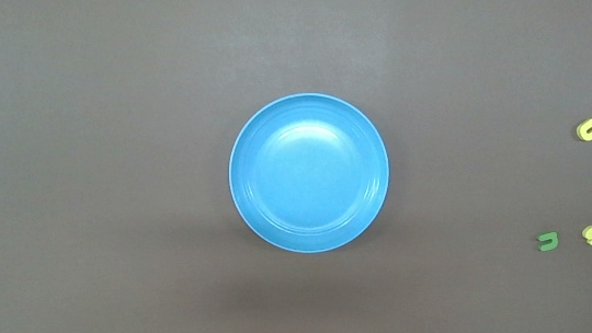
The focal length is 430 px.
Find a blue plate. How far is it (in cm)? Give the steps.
Position in the image: (309, 163)
Edge pixels: (252, 229), (365, 116)
Size in pixels = √((365 - 252)² + (229 - 116)²) = 160 px
Physical size ≈ 19.6 cm
Depth = focal length · physical size / size in pixels = 430 · 19.6 / 160 = 52.7 cm
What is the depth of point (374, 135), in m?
0.51
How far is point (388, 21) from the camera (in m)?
0.51
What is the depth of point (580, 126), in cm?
52.9
